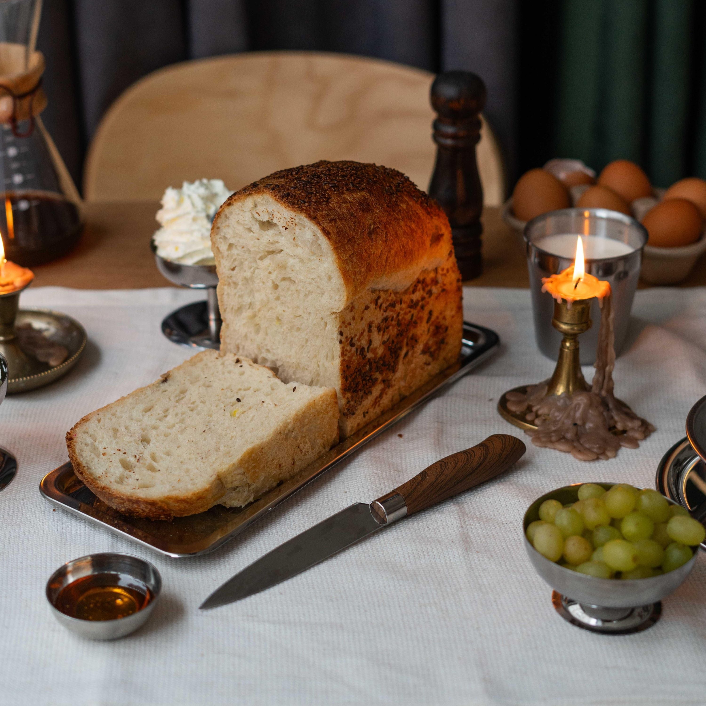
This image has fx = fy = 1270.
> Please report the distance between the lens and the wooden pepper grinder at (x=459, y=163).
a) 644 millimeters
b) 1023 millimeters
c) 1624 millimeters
b
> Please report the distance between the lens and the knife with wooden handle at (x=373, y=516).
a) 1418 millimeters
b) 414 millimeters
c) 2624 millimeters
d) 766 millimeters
d
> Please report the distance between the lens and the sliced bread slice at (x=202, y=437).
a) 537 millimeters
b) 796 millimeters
b
